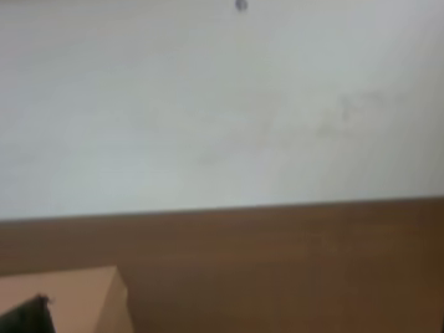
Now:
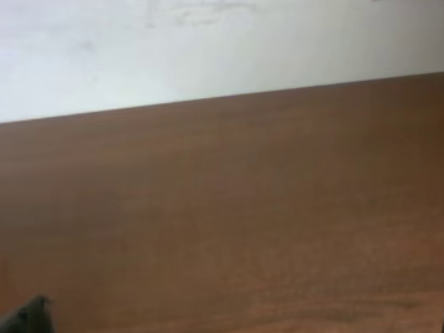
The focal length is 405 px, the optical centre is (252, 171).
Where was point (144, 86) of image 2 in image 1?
[251, 191]
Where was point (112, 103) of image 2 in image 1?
[222, 203]
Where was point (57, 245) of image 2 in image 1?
out of view
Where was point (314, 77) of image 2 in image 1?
[401, 191]
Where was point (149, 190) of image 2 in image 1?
[254, 297]
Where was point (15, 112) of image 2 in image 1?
[146, 205]
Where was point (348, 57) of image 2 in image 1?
[435, 176]
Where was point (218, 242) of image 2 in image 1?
out of view
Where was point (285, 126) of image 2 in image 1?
[372, 242]
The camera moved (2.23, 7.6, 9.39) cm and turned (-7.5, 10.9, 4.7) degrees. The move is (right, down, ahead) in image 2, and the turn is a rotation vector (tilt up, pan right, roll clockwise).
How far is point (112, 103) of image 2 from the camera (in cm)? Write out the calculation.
Same point in image 1: (222, 203)
Lens distortion: small
Corrected for the turn = (222, 203) rotated by (7.5, -10.9, -4.7) degrees = (143, 156)
Parallax in y = 156 − 103 = 53 px
Pixels from centre = 156 − 171 = -15 px
Depth = (focal length × move down − pixels from centre × move ahead) / parallax = (405 × 7.6 − (-15) × 9.39) / 53 = (3078 − (-140.85)) / 53 = 3218.85 / 53 = 60.7 cm
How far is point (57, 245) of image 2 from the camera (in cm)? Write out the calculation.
Same point in image 1: out of view, so can't triangulate
Depth by eye ≈ 36.7 cm
